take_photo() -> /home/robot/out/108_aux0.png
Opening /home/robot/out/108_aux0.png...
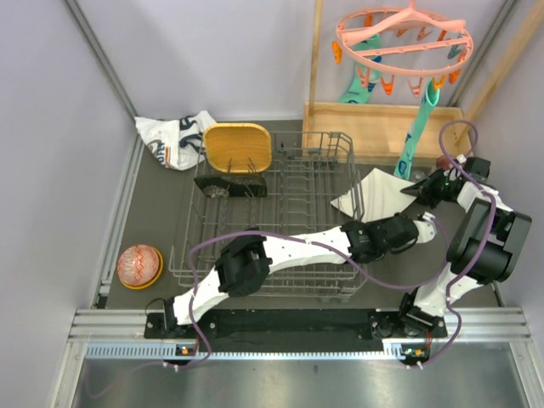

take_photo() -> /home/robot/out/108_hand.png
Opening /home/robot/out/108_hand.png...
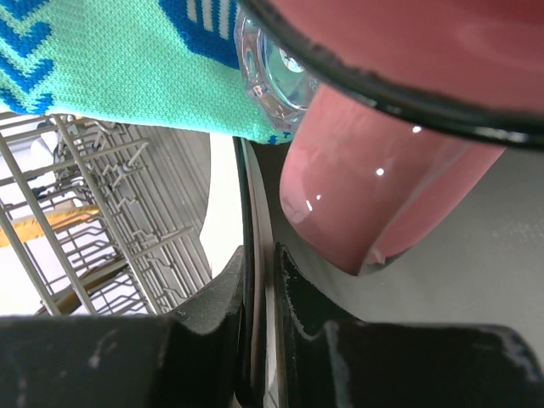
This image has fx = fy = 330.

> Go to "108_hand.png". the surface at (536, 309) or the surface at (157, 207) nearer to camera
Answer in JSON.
{"estimate": "surface at (536, 309)"}
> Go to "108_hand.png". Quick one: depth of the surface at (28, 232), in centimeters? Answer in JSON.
{"estimate_cm": 54.5}
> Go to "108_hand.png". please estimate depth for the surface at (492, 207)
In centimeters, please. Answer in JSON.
{"estimate_cm": 13.7}
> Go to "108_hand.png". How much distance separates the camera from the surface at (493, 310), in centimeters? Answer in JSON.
{"estimate_cm": 15.5}
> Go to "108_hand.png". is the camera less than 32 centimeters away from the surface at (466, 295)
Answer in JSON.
{"estimate": true}
